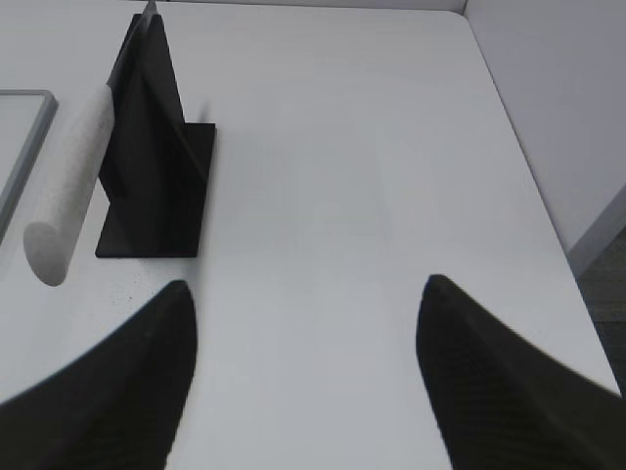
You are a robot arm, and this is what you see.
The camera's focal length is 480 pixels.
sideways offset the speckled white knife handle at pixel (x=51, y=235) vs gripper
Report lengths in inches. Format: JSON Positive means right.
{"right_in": -4.7}
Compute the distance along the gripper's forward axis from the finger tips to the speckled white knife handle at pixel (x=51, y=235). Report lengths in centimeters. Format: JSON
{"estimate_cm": 10.7}
